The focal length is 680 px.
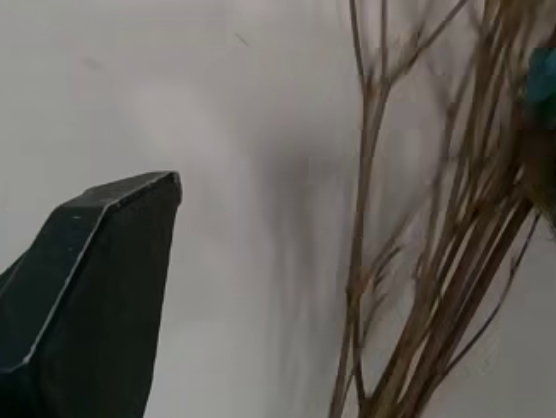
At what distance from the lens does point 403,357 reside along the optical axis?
0.519 feet

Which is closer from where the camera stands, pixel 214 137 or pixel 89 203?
pixel 89 203

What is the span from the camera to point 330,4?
0.545 ft

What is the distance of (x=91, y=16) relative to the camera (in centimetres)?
15.9

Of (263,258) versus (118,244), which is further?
(263,258)

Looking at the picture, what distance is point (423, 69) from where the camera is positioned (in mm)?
167

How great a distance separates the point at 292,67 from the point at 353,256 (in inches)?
1.90

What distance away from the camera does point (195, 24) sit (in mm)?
162

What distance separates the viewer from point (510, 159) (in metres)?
0.134

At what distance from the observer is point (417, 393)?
0.514ft

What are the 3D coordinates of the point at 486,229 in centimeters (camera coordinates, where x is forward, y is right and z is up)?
(15.3, 4.8, -0.5)

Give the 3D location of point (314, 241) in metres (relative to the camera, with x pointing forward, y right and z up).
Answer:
(0.161, 0.009, -0.007)

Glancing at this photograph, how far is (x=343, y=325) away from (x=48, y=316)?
3.99 inches

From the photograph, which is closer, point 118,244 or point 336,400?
point 118,244

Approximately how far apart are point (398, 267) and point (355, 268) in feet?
0.034

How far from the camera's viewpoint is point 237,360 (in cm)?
15.6

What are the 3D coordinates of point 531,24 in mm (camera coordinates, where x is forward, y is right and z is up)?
(159, 62, 45)

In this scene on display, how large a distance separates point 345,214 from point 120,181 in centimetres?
7.7

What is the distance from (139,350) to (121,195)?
0.064 ft

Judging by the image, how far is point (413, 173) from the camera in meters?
0.164
